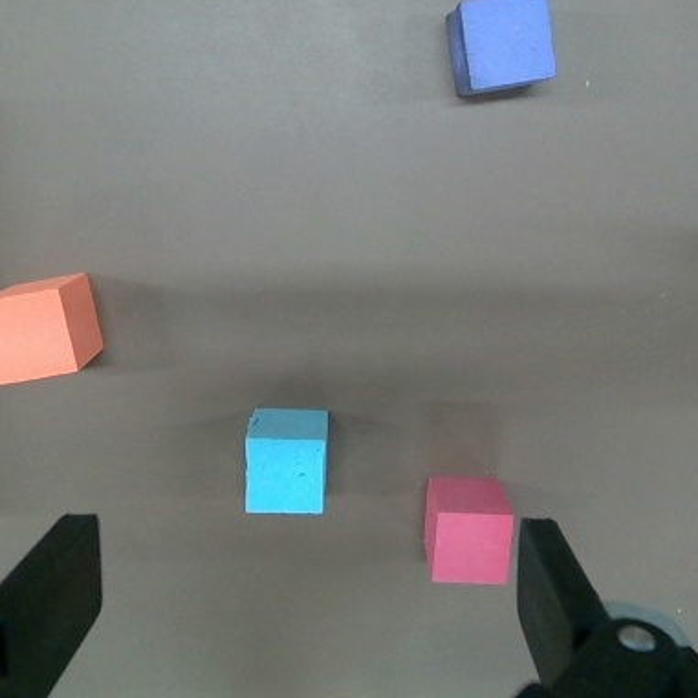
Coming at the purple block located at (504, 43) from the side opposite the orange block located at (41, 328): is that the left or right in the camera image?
Right.
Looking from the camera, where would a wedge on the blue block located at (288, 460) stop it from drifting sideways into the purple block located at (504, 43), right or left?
Right.
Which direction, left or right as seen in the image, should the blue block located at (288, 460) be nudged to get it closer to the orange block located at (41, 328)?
Left.
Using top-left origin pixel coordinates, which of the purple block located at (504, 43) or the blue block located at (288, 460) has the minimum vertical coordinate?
The purple block.
